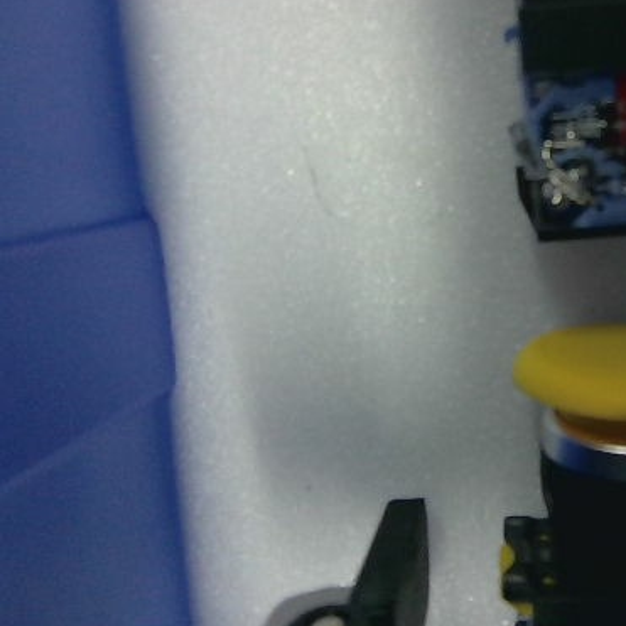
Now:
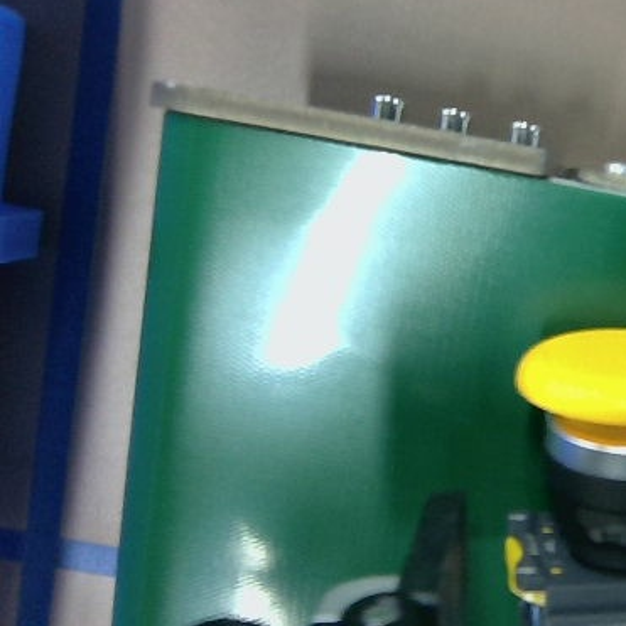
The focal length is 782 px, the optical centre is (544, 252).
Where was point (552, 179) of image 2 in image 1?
out of view
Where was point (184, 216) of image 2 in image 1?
out of view
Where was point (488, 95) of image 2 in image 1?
out of view
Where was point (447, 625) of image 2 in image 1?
on the gripper
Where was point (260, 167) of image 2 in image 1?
out of view
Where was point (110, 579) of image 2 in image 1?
out of view
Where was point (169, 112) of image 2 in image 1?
out of view
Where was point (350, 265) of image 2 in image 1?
out of view
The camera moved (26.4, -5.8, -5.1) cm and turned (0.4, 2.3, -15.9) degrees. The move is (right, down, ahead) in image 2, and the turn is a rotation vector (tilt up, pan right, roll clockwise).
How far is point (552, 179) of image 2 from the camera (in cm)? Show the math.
Match in image 1: out of view, so can't triangulate
Depth ≈ 15.9 cm
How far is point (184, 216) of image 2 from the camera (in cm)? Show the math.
Match in image 1: out of view, so can't triangulate
Depth ≈ 15.8 cm
